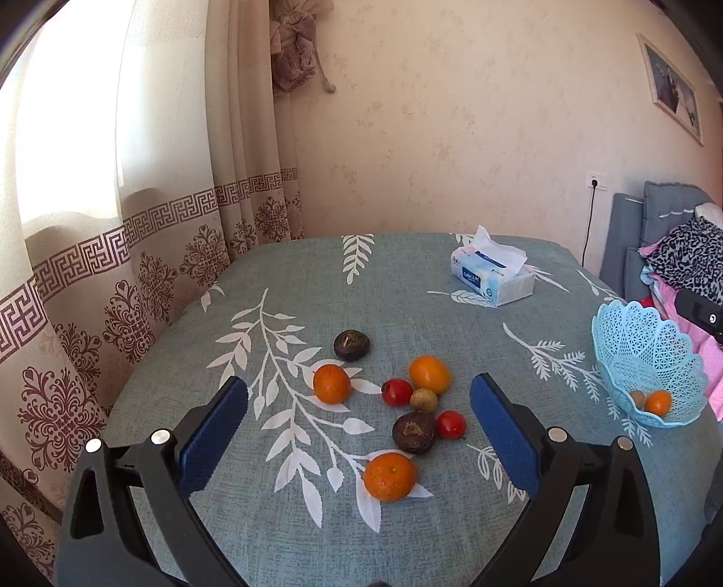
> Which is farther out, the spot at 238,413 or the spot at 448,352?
the spot at 448,352
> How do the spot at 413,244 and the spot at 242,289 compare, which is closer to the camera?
the spot at 242,289
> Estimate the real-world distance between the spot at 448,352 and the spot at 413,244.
about 29.0 centimetres
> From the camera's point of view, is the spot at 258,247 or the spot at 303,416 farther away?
the spot at 258,247
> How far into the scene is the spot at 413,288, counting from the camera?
about 44.1 centimetres
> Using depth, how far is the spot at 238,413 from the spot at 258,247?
about 55.3 centimetres
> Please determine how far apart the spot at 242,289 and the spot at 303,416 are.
about 28.8 centimetres
